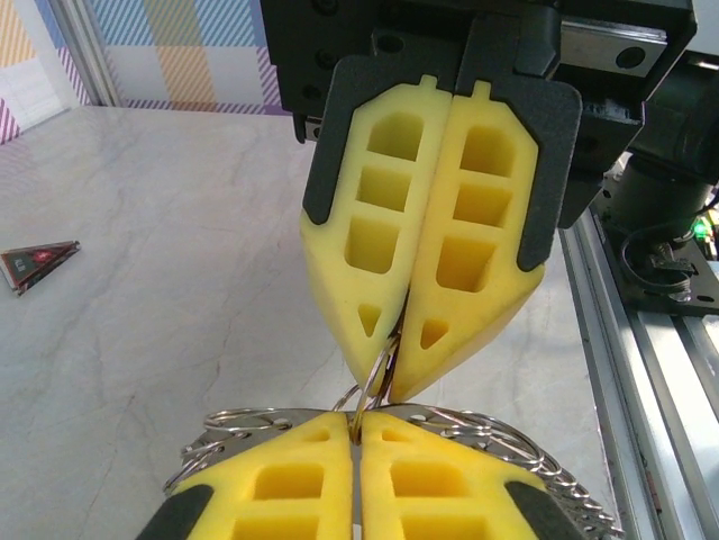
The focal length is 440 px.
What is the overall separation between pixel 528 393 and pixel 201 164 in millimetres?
438

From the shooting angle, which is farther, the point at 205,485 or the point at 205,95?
the point at 205,95

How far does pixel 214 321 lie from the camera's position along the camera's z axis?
0.33m

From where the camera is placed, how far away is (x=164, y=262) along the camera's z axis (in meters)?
0.38

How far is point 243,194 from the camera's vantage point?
47.1 cm

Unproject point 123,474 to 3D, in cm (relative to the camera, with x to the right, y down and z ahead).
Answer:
(-12.5, 11.0, 23.8)

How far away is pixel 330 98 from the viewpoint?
0.09 metres

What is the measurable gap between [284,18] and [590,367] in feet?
0.91

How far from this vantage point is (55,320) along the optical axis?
331mm

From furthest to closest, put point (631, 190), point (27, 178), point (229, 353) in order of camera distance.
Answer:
point (27, 178) → point (631, 190) → point (229, 353)

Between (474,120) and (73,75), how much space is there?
0.85 metres

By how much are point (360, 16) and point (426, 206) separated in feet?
0.17

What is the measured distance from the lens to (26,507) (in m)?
0.23

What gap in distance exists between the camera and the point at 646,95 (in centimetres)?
11.4

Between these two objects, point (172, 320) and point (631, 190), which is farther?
point (631, 190)

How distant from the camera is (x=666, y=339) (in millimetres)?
299

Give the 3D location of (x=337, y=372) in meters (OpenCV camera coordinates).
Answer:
(-0.010, 0.066, 0.286)

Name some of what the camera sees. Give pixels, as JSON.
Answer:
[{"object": "keyring", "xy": [381, 377]}]
